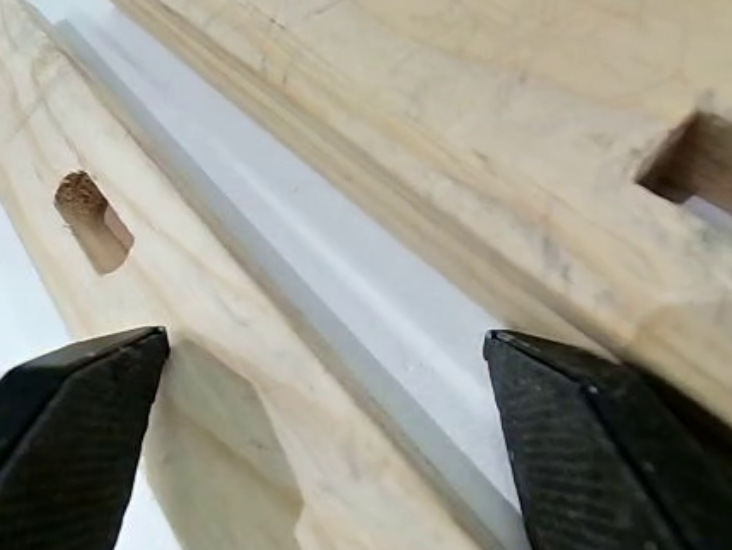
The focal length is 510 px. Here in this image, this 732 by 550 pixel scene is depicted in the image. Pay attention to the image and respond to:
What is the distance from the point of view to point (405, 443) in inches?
3.32

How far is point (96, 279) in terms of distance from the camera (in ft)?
0.363

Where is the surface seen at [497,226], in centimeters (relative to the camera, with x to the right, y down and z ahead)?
(2.1, -0.8, 8.5)

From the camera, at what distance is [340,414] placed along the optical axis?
0.275 feet

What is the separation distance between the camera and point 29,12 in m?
0.148

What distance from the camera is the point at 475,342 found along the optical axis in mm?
103

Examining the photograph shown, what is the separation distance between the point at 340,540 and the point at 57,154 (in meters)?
0.112

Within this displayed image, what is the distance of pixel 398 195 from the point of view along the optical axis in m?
0.102

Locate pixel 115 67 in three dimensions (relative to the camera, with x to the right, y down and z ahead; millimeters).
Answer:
(-83, -68, 173)

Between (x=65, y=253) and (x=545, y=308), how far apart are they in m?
0.103

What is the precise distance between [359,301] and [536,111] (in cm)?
5.0

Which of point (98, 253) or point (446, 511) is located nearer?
point (446, 511)

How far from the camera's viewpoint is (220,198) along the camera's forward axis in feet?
0.454

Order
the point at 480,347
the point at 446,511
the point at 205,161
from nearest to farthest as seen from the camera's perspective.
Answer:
the point at 446,511
the point at 480,347
the point at 205,161

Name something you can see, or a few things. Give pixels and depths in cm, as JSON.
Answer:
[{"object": "board", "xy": [560, 72], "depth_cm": 9.1}, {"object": "leg", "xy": [135, 292], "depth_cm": 10.6}]

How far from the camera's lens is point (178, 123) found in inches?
6.09

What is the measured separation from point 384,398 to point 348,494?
2.9cm

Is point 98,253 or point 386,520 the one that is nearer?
point 386,520
